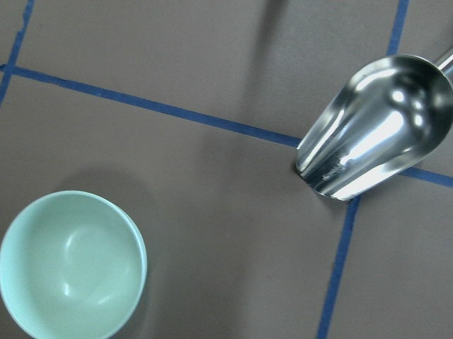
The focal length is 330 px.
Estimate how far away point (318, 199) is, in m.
0.328
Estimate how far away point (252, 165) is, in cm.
33.6
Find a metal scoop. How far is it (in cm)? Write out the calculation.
Location: (389, 118)
Edges: (356, 74), (406, 168)
Span in the image = √((406 − 356)² + (168 − 74)²) = 106 px
Physical span ≈ 9.7 cm
Depth = focal length × physical span / span in the image = 330 × 9.7 / 106 = 30.2 cm
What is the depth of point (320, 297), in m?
0.321
